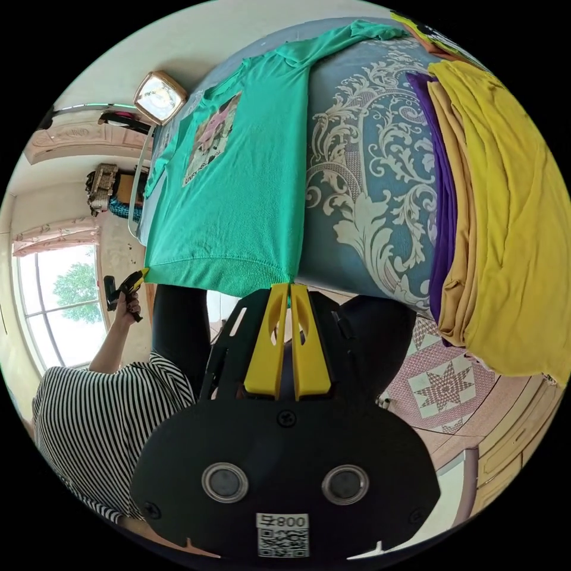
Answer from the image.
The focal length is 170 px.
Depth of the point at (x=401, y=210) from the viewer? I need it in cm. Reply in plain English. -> The distance from the camera to the point at (x=401, y=210) is 20.8cm.
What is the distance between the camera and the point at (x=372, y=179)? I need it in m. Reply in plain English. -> From the lens, the point at (x=372, y=179) is about 0.224m away.
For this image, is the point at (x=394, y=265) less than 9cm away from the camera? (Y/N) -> N
